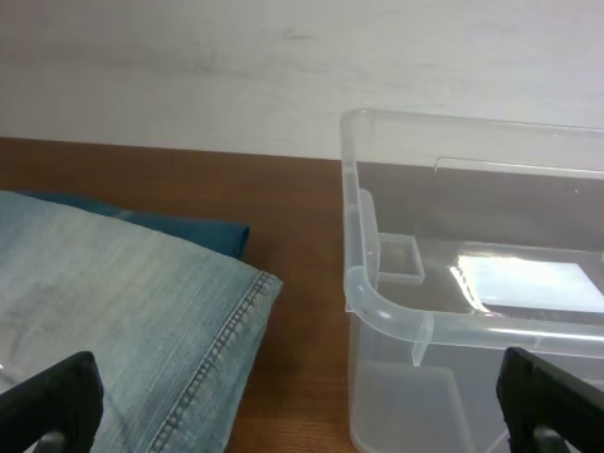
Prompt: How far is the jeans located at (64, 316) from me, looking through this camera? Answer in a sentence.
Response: The jeans located at (64, 316) lies at roughly 22.9 centimeters from the camera.

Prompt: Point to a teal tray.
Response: I don't see any teal tray in this image.

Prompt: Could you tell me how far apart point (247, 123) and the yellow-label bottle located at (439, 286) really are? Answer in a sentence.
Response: This photo doesn't show any yellow-label bottle.

